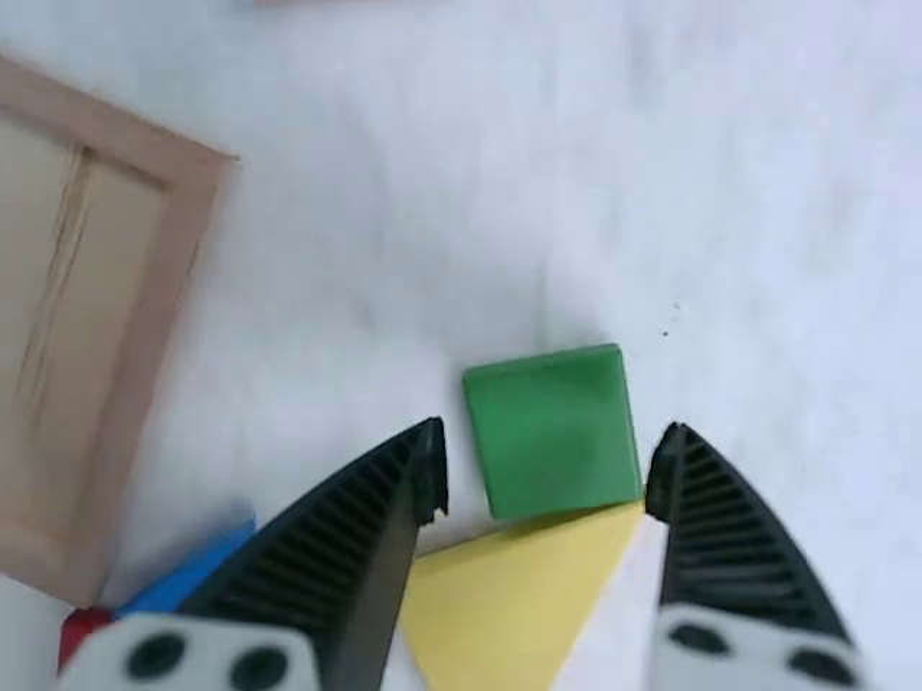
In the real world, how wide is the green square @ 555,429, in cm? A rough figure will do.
about 4 cm
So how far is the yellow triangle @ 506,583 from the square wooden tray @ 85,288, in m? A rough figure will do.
about 0.12 m
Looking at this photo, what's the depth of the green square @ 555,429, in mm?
about 151 mm
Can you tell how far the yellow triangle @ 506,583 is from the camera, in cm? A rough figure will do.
about 16 cm
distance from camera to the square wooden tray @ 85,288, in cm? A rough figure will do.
about 16 cm
